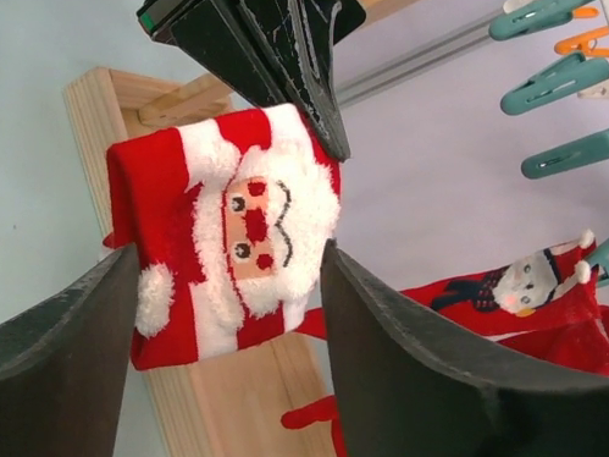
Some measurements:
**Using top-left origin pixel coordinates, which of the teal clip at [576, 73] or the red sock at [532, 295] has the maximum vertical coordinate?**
the red sock

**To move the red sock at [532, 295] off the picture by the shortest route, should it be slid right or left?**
right

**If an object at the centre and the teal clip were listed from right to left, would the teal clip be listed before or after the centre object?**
before

